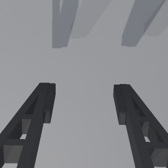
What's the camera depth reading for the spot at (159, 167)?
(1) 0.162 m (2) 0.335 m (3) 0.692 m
(1)
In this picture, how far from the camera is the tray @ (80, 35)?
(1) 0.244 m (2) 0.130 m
(2)
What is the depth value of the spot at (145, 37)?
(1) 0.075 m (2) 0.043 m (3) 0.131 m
(3)
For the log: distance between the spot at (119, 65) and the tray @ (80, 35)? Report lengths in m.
0.023 m
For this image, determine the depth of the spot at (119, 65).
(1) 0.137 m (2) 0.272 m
(1)
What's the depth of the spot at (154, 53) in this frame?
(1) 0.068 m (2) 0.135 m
(2)
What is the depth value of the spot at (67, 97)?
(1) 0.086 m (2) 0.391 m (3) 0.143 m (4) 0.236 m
(3)
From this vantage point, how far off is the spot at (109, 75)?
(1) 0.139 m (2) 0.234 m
(1)
